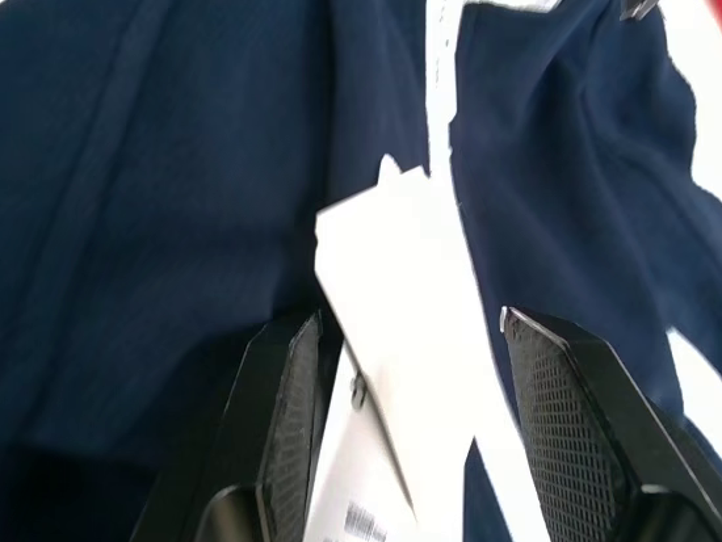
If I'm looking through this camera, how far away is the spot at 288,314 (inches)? 3.6 inches
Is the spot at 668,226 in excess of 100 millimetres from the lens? yep
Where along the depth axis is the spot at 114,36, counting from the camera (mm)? 86 millimetres
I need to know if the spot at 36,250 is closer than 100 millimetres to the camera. yep
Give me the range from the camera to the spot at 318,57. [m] 0.112 metres
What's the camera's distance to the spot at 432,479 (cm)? 10.7 centimetres
